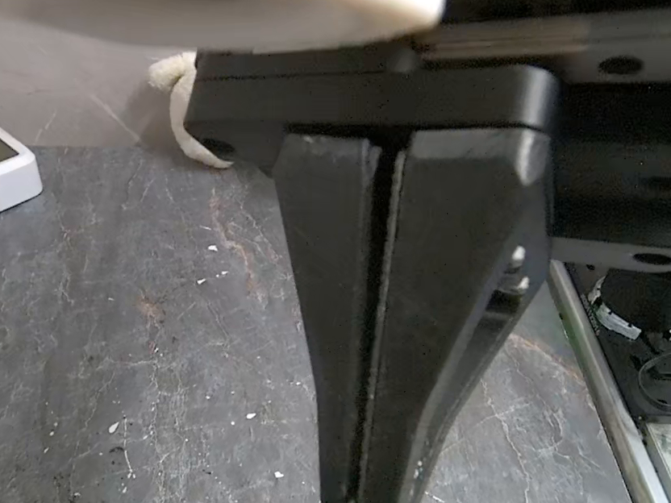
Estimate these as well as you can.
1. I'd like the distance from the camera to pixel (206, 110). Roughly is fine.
About 4 inches from the camera.
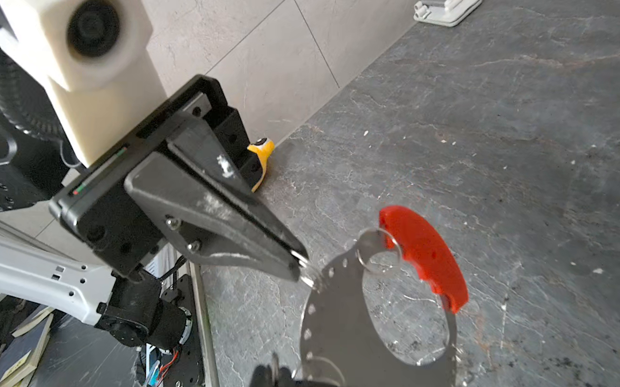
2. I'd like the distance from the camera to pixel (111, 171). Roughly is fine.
About 5 inches from the camera.
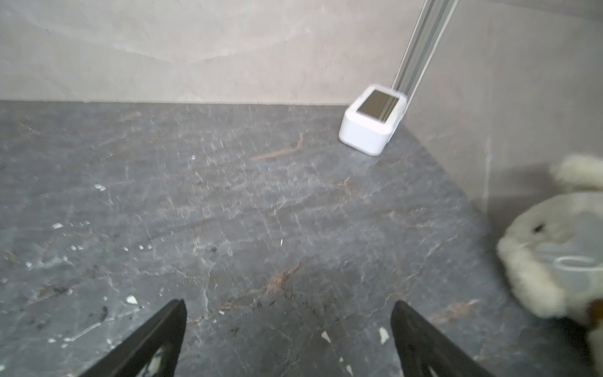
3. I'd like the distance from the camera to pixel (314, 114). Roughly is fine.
About 16 inches from the camera.
